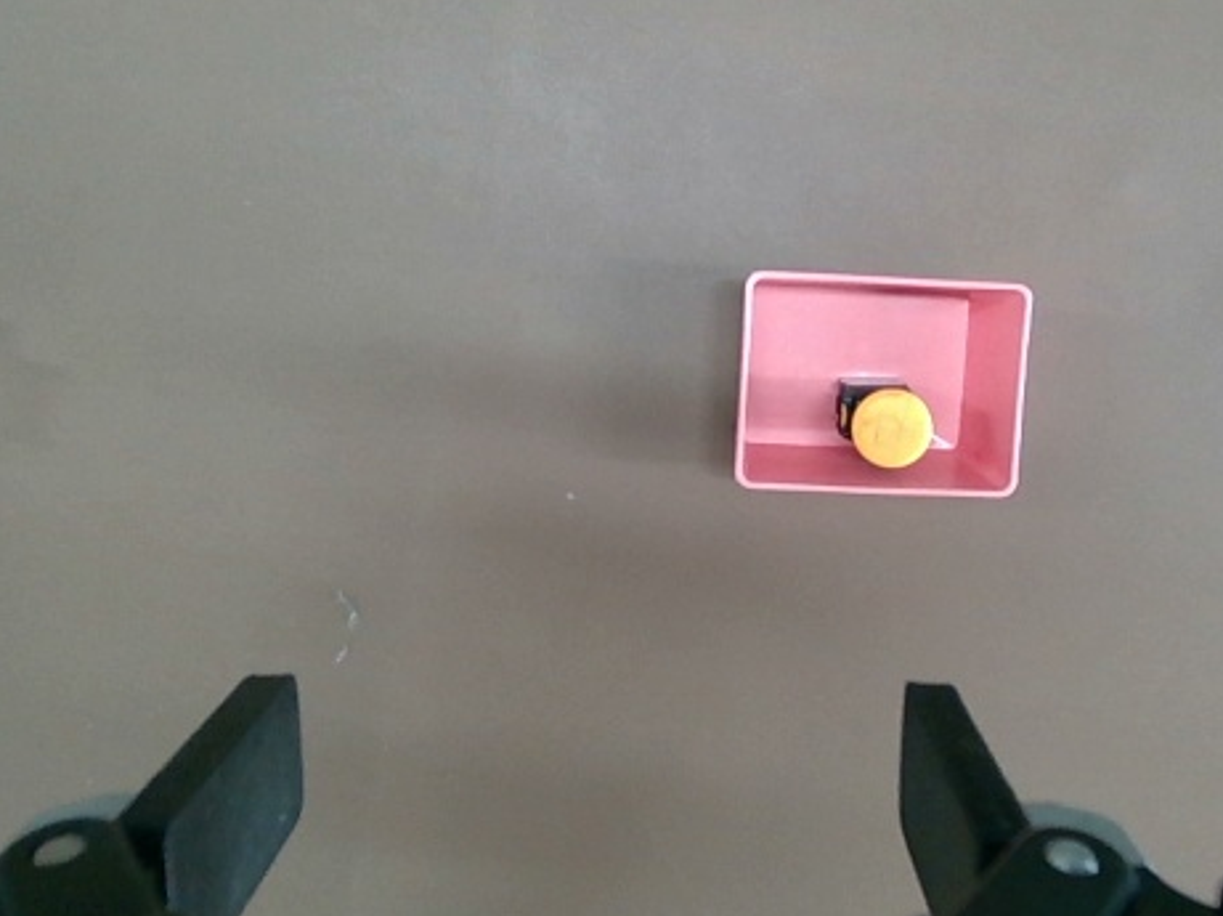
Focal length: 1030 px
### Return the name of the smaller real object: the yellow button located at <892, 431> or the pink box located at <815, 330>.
The yellow button

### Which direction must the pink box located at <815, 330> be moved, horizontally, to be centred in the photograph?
Left

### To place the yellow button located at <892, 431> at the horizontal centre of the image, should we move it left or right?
Left

